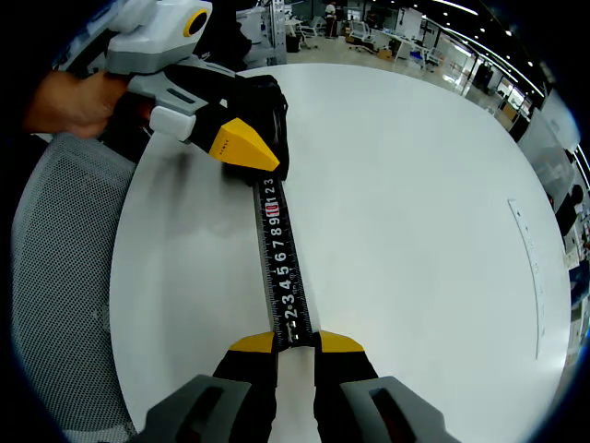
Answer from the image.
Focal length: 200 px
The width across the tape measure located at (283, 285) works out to 23 millimeters.
